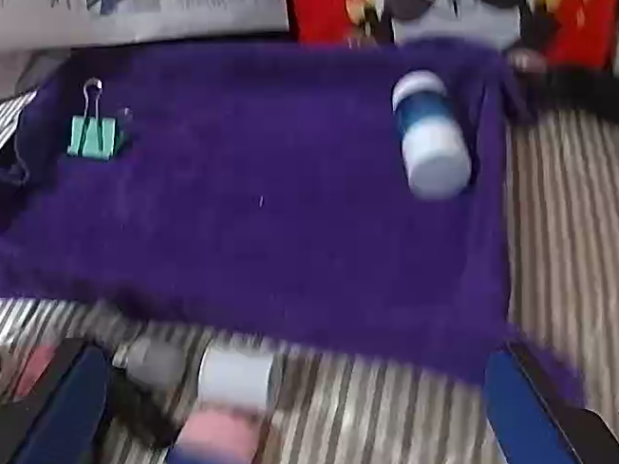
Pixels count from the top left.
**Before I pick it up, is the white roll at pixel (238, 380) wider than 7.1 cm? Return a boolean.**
False

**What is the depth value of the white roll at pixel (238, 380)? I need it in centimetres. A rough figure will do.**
24 cm.

